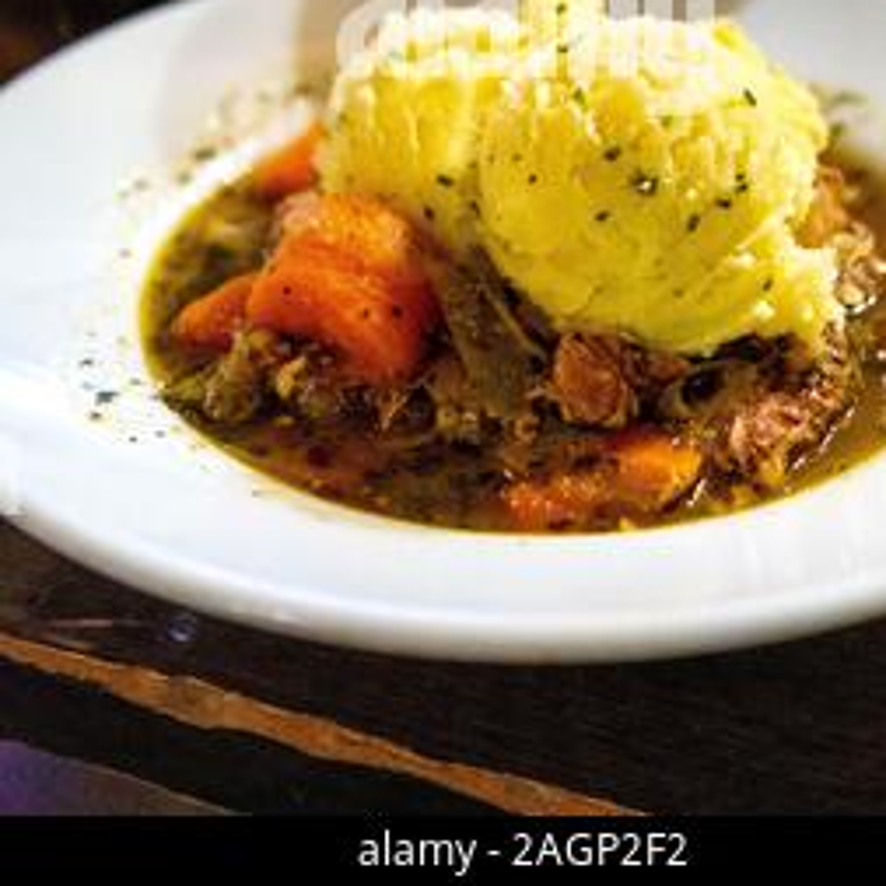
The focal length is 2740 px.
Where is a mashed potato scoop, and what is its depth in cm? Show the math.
Location: (600, 162)
Endpoints: (351, 71), (831, 253)
Apparent size = √((831 - 351)² + (253 - 71)²) = 513 px
True size ≈ 11.9 cm
Depth = focal length · true size / apparent size = 2740 · 11.9 / 513 = 63.6 cm
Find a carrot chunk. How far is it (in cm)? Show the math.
Location: (607, 485)
Endpoints: (509, 516), (698, 453)
Apparent size = √((698 - 509)² + (516 - 453)²) = 199 px
True size ≈ 4.4 cm
Depth = focal length · true size / apparent size = 2740 · 4.4 / 199 = 60.6 cm
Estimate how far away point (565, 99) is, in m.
0.63
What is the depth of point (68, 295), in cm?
65.9
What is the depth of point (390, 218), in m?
0.66
